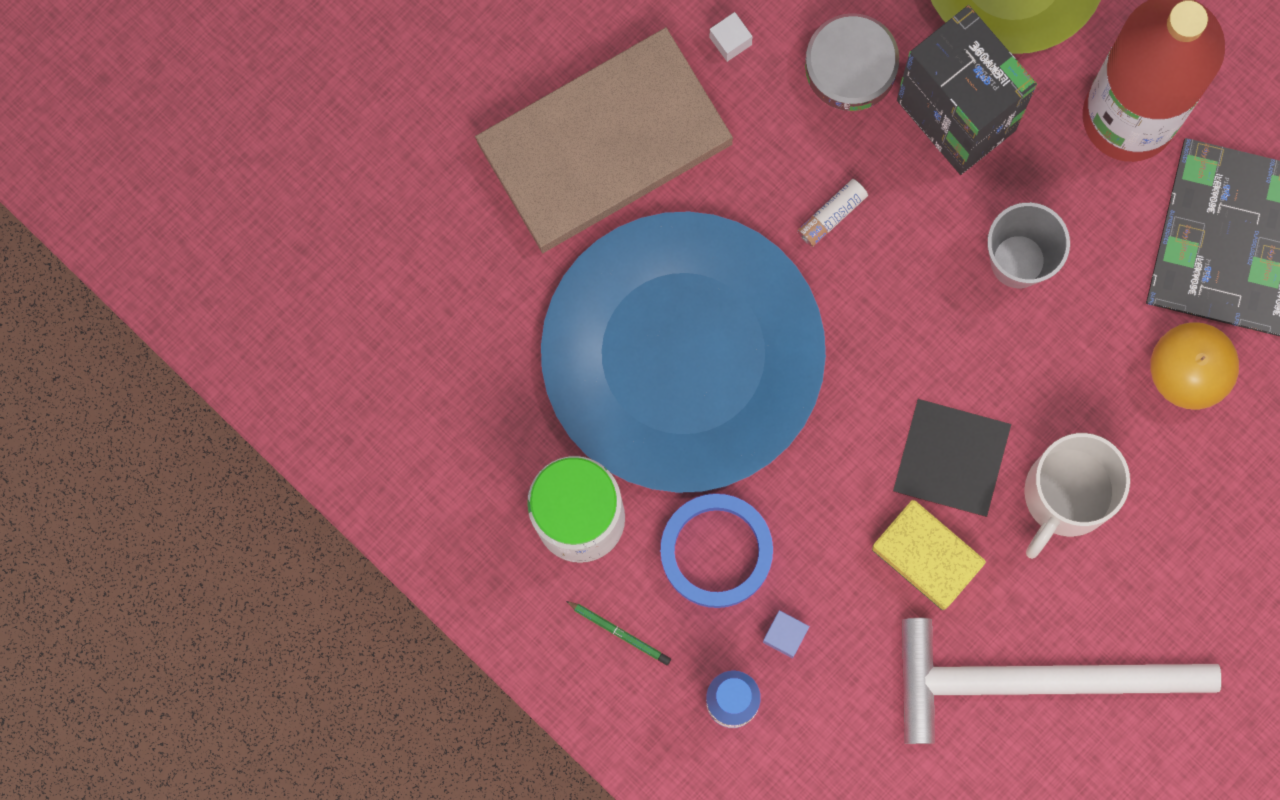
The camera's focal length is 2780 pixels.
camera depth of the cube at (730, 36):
8.4 feet
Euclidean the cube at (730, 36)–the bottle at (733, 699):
2.0 feet
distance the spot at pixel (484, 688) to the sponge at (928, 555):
3.4 feet
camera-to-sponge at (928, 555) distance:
8.1 feet
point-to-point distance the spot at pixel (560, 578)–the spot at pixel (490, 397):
0.6 feet
